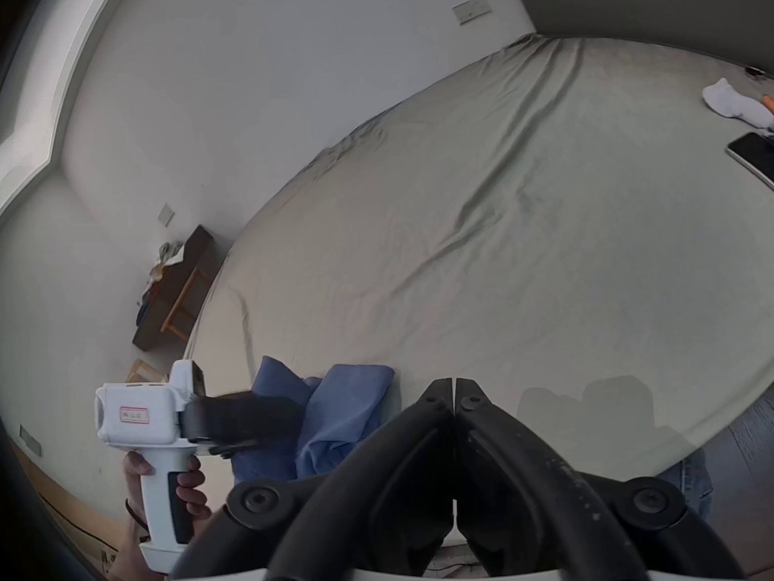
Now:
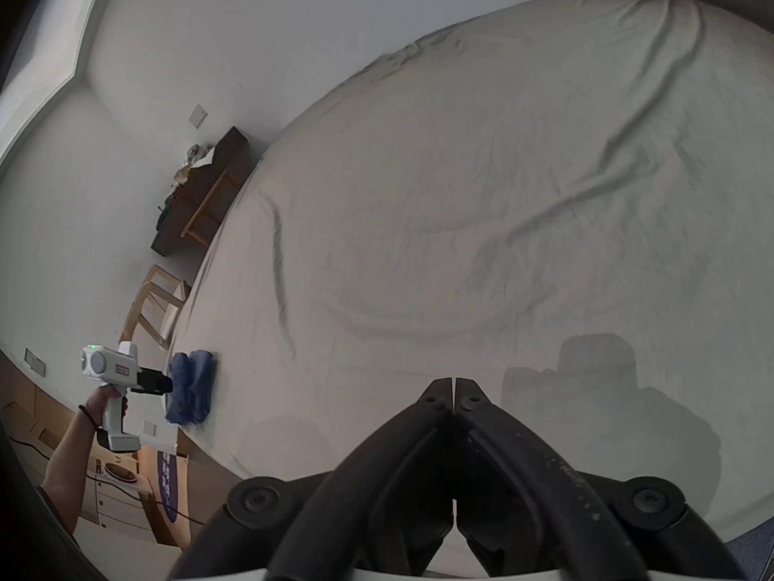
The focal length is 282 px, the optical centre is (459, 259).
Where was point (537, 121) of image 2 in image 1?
[421, 200]
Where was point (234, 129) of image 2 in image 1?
[201, 227]
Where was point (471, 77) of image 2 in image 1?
[383, 168]
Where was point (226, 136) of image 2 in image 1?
[194, 234]
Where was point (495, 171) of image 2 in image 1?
[389, 248]
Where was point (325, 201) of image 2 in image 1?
[279, 289]
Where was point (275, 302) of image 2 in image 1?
[247, 372]
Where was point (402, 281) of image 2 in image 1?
[329, 339]
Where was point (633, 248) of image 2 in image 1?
[472, 284]
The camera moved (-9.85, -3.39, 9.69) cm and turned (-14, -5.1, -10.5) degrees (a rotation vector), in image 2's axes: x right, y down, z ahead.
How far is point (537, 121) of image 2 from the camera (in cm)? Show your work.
Same point in image 1: (421, 200)
Lens distortion: too large to triangulate
Depth ≈ 33.8 cm
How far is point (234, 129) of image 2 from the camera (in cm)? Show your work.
Same point in image 1: (201, 227)
Lens distortion: too large to triangulate
Depth ≈ 124.0 cm
